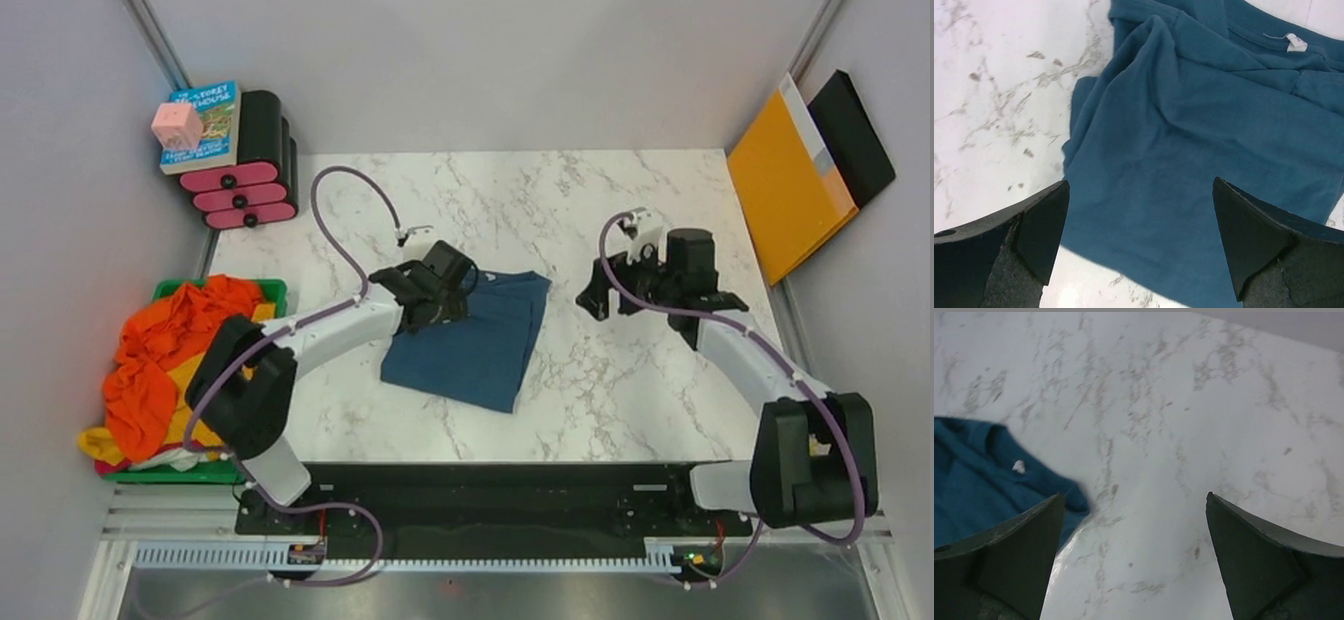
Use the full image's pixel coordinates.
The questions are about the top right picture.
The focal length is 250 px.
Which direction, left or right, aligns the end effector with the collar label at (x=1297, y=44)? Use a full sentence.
The side of the gripper that the collar label at (x=1297, y=44) is on is the right.
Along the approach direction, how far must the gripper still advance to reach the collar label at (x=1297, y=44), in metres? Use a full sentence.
Depth-wise, along the approach, the collar label at (x=1297, y=44) lies in front of the fingers by 0.12 metres.
